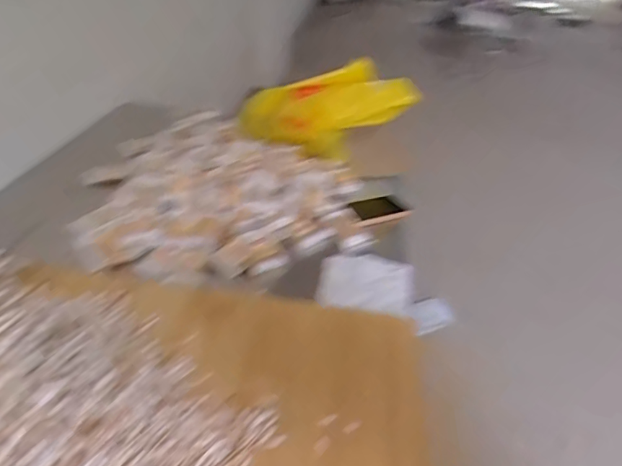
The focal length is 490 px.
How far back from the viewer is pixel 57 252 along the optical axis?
0.940 meters

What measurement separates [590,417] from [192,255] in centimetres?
127.7

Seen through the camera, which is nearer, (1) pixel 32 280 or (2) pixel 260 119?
(1) pixel 32 280

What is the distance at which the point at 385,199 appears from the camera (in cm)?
110.3

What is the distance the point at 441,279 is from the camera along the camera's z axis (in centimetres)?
155.9

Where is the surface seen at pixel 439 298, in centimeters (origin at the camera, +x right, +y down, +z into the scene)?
(41.1, 21.0, 158.9)

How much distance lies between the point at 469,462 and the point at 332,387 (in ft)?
2.261

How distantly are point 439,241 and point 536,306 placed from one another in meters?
0.343

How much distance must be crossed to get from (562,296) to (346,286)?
36.87 inches

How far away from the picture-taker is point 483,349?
1498 mm

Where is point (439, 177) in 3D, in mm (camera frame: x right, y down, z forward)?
(367, -159, 1408)

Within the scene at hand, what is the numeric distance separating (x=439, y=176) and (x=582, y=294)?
553 mm

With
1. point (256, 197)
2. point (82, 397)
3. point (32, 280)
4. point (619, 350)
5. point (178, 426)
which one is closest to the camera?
point (82, 397)

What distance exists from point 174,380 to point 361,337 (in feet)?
0.793

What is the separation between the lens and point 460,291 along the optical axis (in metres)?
1.549

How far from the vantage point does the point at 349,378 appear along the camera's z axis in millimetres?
597

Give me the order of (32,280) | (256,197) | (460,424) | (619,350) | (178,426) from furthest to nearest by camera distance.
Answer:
1. (619,350)
2. (460,424)
3. (256,197)
4. (32,280)
5. (178,426)

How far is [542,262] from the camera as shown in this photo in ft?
4.576

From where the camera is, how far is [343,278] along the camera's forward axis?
84.2 centimetres

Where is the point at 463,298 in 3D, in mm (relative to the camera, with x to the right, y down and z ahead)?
(479, 205, 1554)

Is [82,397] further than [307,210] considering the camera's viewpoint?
No

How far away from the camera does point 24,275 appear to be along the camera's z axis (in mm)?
624

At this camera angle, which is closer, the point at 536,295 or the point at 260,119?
the point at 260,119
